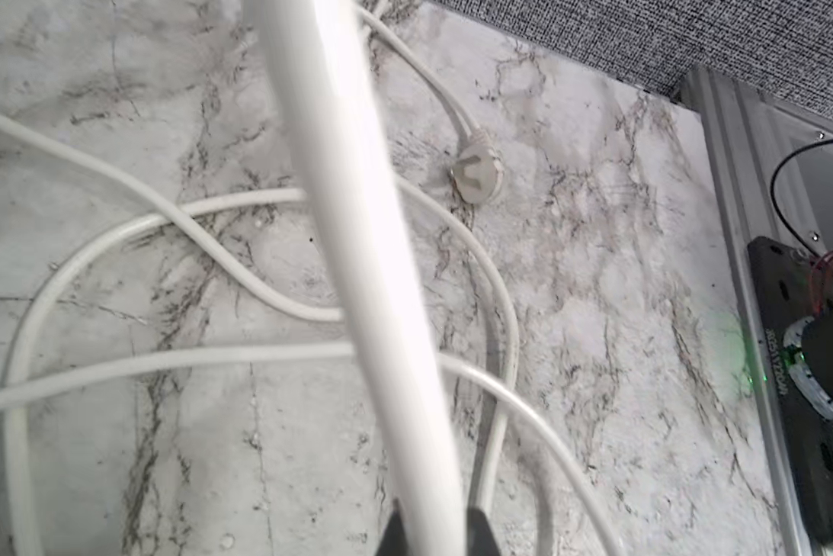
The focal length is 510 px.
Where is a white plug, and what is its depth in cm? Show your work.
Pixel: (480, 162)
Edges: (465, 145), (491, 198)
Apparent span = √((491 − 465)² + (198 − 145)²) = 59 px
Physical span ≈ 3.6 cm
Depth = focal length × physical span ÷ apparent span = 510 × 3.6 ÷ 59 = 31.1 cm
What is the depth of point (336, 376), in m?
0.246
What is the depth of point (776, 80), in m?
0.521
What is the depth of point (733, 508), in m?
0.274
